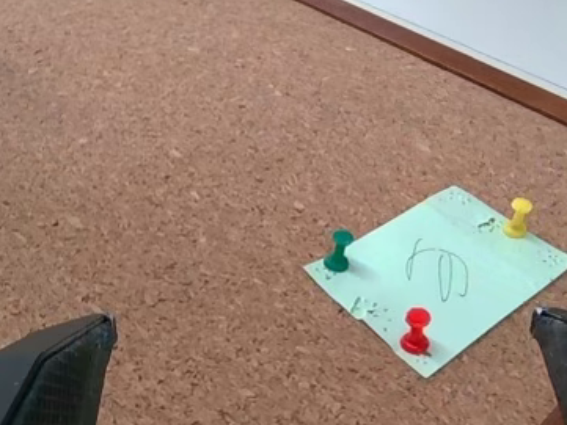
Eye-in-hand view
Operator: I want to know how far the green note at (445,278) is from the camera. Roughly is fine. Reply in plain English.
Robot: The distance from the camera to the green note at (445,278) is 0.19 m.
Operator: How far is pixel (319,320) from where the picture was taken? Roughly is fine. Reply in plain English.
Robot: From the viewpoint of this photo, pixel (319,320) is 0.18 m away.
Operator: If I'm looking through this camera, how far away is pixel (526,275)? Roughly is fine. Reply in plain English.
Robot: The camera sees pixel (526,275) at a depth of 0.20 m.
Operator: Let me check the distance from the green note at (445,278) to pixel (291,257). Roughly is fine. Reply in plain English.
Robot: The 3D distance between the green note at (445,278) and pixel (291,257) comes to 0.05 m.
